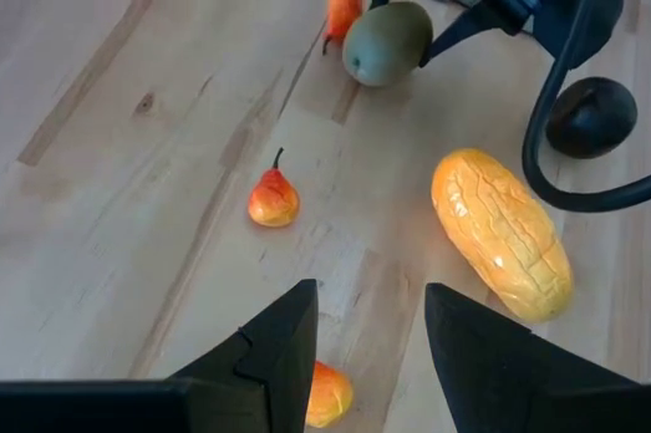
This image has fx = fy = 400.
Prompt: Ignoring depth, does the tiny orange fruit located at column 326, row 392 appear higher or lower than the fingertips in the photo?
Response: lower

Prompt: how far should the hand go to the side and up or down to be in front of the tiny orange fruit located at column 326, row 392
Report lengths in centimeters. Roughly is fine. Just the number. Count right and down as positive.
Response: [-2, 10]

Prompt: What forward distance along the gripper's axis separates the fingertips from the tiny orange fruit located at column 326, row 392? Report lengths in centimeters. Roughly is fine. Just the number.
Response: 7

